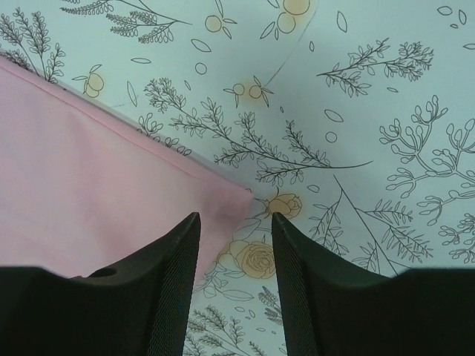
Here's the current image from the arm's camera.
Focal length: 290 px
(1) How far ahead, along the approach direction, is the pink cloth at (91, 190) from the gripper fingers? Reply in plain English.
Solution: The pink cloth at (91, 190) lies ahead of the gripper tips, along the gripper axis, by 3.1 cm.
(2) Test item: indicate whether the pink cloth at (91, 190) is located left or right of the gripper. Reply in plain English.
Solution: With the gripper as reference, the pink cloth at (91, 190) sits to the left.
